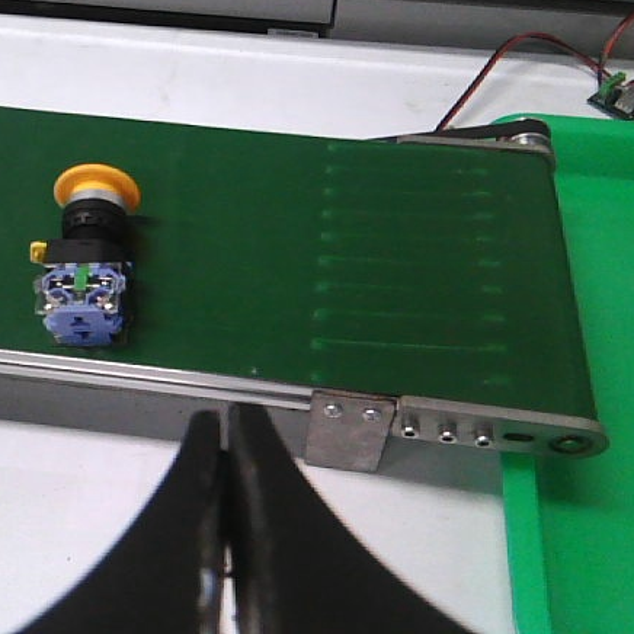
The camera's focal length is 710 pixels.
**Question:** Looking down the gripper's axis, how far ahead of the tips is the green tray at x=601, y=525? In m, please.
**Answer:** approx. 0.159 m

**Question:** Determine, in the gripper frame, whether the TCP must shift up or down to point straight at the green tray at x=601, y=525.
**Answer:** down

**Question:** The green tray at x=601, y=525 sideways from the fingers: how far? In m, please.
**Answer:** right 0.160 m

